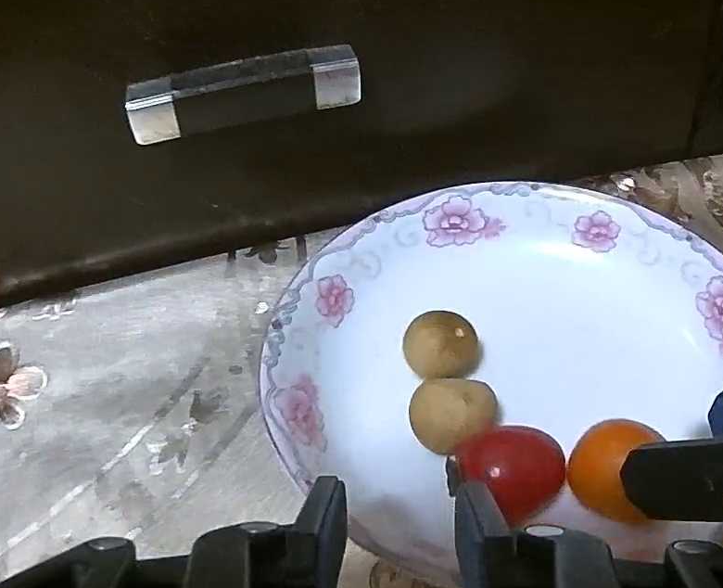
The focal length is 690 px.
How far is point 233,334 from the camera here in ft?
0.905

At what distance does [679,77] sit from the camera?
0.303m

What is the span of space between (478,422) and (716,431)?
7.2 cm

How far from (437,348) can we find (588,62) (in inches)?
6.09

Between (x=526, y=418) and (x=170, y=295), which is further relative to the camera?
(x=170, y=295)

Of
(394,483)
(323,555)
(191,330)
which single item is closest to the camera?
(323,555)

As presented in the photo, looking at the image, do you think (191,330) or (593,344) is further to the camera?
(191,330)

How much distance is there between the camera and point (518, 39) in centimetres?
27.6

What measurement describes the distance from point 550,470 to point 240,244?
0.568 feet

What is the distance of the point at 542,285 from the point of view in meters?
0.272

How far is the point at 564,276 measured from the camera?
10.73 inches

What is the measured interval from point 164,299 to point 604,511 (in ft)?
0.644

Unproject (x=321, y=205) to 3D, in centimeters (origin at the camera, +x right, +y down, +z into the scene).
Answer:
(-1.8, -3.9, 30.6)

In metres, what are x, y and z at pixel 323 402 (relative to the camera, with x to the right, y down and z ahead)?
(-0.013, 0.037, 0.232)

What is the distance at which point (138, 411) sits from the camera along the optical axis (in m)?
0.252

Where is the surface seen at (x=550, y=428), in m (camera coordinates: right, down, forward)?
(0.064, 0.046, 0.227)

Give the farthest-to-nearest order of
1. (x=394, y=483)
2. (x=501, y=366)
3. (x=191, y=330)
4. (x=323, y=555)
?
1. (x=191, y=330)
2. (x=501, y=366)
3. (x=394, y=483)
4. (x=323, y=555)

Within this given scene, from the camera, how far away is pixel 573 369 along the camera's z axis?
0.799ft

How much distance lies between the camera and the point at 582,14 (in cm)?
27.4

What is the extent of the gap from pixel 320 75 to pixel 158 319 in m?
0.120

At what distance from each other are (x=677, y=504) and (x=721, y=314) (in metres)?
0.121

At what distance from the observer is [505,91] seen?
0.291 metres
